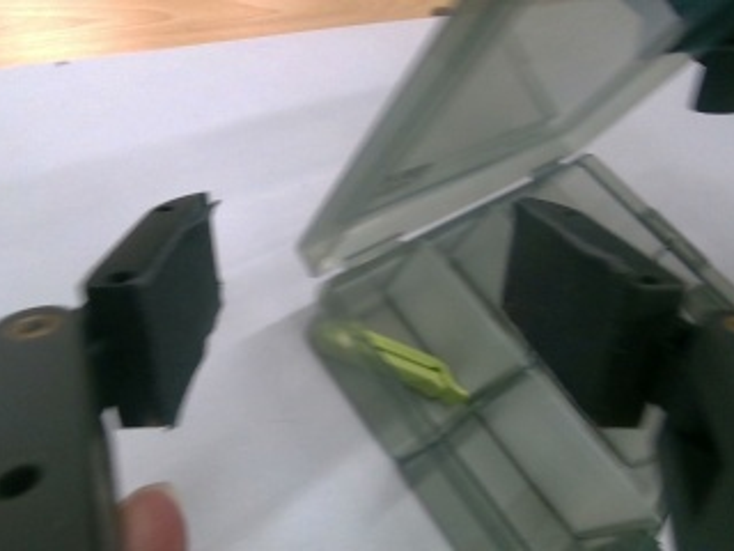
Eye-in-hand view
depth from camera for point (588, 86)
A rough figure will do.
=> 0.25 m.
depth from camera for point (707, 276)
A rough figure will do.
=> 0.27 m.
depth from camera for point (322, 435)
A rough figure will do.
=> 0.19 m.
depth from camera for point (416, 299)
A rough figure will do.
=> 0.22 m.
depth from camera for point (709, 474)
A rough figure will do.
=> 0.06 m.
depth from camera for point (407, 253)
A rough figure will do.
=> 0.20 m.
